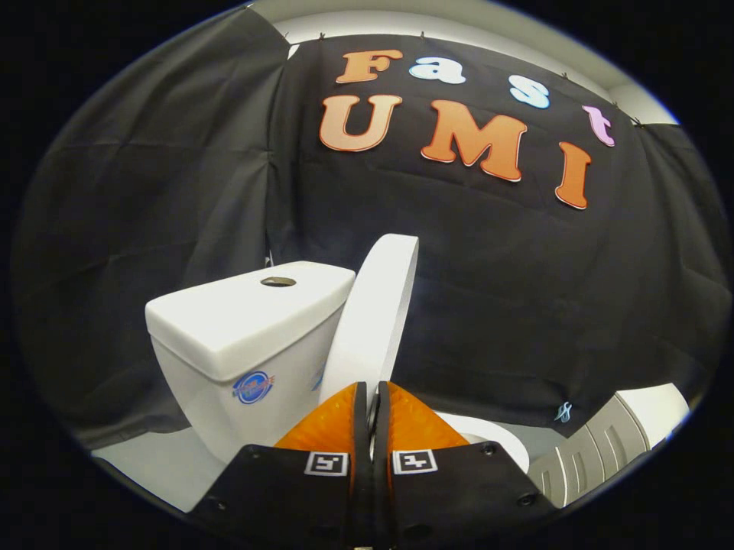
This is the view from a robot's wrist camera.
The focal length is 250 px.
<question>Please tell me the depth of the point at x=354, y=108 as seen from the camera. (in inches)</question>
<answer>Roughly 36.5 inches from the viewpoint.</answer>
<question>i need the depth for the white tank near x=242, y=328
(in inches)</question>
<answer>Depth: 8.2 inches.</answer>
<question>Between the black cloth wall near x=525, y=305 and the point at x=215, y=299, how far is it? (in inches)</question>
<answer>Approximately 43.5 inches.</answer>
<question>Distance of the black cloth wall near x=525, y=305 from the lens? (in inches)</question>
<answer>Maybe 36.5 inches.</answer>
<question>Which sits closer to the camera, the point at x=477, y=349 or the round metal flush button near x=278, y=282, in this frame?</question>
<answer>The round metal flush button near x=278, y=282, it seems.</answer>
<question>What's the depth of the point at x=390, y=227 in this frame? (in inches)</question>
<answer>About 40.2 inches.</answer>
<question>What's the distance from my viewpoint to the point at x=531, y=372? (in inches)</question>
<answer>Somewhere near 38.0 inches.</answer>
